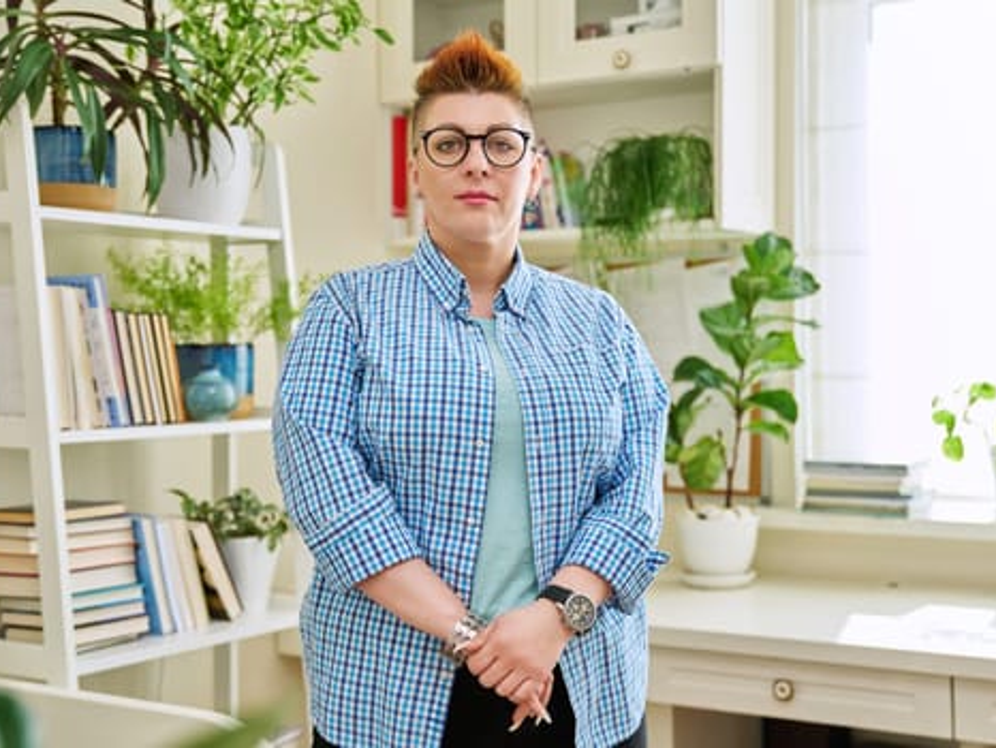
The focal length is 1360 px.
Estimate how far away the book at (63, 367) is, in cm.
210.4
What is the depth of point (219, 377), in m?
2.369
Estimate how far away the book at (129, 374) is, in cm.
221.1
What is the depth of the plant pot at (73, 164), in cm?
215.6
